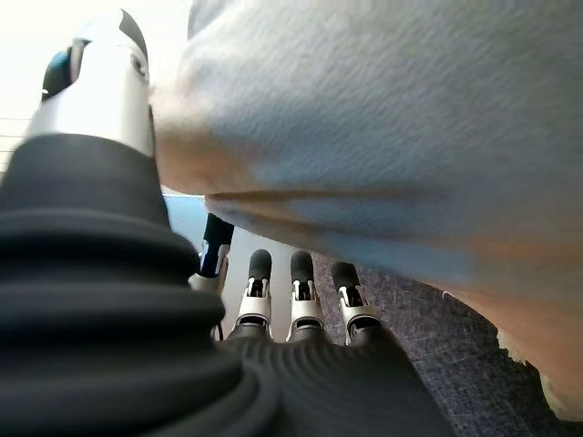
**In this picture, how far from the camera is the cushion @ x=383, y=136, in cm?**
5.6 centimeters.

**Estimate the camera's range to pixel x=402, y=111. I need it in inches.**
2.1 inches.

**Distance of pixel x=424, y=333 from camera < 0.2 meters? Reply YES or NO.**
NO.

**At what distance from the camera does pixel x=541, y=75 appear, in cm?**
4.3 centimeters.

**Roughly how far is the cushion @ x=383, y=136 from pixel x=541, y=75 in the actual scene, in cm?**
2.6 centimeters.

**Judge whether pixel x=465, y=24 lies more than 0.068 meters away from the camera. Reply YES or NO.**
NO.

